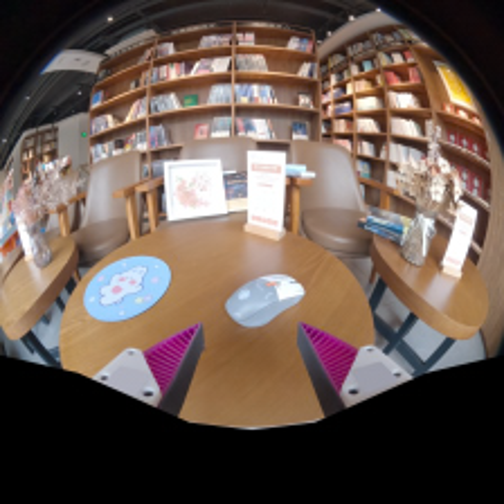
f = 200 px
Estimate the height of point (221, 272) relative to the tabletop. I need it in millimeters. around 0 mm
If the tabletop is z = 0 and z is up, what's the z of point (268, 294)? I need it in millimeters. around 35 mm
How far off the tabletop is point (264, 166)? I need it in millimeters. around 179 mm
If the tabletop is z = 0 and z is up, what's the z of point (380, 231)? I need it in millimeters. around 18 mm
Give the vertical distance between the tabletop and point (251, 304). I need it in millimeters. around 28 mm
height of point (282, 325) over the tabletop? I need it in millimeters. around 0 mm
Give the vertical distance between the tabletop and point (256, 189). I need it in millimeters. around 116 mm
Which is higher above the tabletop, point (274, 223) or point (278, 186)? point (278, 186)
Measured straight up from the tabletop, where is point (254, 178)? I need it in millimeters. around 146 mm
